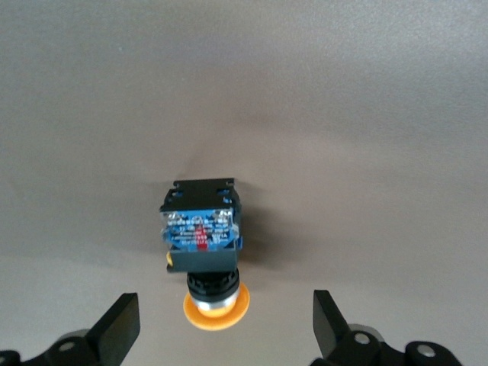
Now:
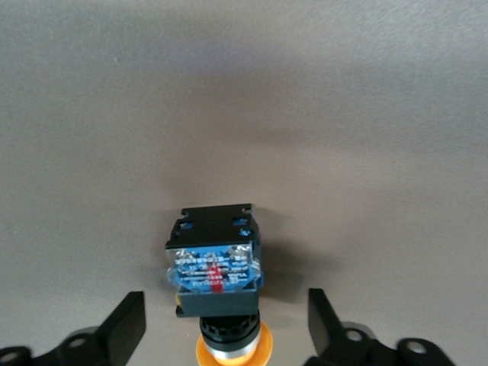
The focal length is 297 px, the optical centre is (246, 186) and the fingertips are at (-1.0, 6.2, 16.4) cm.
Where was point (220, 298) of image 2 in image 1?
[205, 256]
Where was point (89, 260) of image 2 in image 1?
[90, 224]
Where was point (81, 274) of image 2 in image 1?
[83, 237]
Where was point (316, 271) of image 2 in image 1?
[291, 240]
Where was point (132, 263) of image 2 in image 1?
[129, 228]
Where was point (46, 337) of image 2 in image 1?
[47, 295]
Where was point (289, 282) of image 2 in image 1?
[267, 249]
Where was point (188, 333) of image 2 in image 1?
[177, 293]
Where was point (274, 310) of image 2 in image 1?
[253, 274]
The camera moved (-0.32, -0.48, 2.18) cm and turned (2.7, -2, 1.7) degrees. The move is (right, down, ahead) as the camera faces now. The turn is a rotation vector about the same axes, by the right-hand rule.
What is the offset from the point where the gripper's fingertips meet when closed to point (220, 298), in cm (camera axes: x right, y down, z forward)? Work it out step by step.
Same point in image 1: (205, 256)
Lens distortion: small
Corrected for the turn = (205, 256) rotated by (-2.7, 2, -1.7) degrees = (217, 272)
Parallax in y = 272 - 298 = -26 px
Pixels from centre = 272 - 186 = 86 px
Depth = (focal length × move down - pixels from centre × move ahead) / parallax = (297 × (-0.48) - 86 × 2.18) / (-26) = (-142.56 - 187.48) / (-26) = -330.04 / (-26) = 12.7 cm
Right of the camera = (x - centre x) × depth / focal length = (220 - 246) × 12.7 / 297 = -1.1 cm
Down from the camera = (y - centre y) × depth / focal length = (298 - 186) × 12.7 / 297 = 4.8 cm
From the fingertips = (right, down, depth) - fingertips = (-1.1, 4.8, 12.7) - (-1.0, 6.2, 16.4) = (-0.1, -1.4, -3.7) cm
Is that point where the fingertips would close? maybe
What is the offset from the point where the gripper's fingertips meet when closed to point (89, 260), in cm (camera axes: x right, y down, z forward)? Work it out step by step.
Same point in image 1: (90, 224)
Lens distortion: small
Corrected for the turn = (90, 224) rotated by (-2.7, 2, -1.7) degrees = (103, 242)
Parallax in y = 242 - 260 = -18 px
Pixels from centre = 242 - 186 = 56 px
Depth = (focal length × move down - pixels from centre × move ahead) / parallax = (297 × (-0.48) - 56 × 2.18) / (-18) = (-142.56 - 122.08) / (-18) = -264.64 / (-18) = 14.7 cm
Right of the camera = (x - centre x) × depth / focal length = (89 - 246) × 14.7 / 297 = -7.8 cm
Down from the camera = (y - centre y) × depth / focal length = (260 - 186) × 14.7 / 297 = 3.7 cm
From the fingertips = (right, down, depth) - fingertips = (-7.8, 3.7, 14.7) - (-1.0, 6.2, 16.4) = (-6.8, -2.5, -1.7) cm
Is that point where the fingertips would close? no
